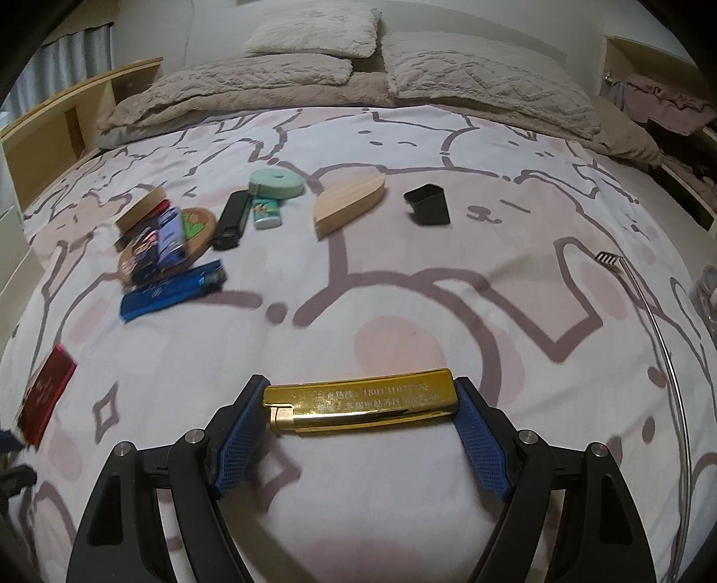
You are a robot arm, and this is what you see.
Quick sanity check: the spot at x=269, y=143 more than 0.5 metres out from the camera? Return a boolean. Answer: false
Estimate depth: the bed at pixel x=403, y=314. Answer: roughly 13.9 centimetres
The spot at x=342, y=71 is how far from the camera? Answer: roughly 49.7 centimetres
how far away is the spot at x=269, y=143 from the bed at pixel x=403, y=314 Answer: roughly 32.8 centimetres
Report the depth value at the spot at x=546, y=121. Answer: roughly 48.7 centimetres
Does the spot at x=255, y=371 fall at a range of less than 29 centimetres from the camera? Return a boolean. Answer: true
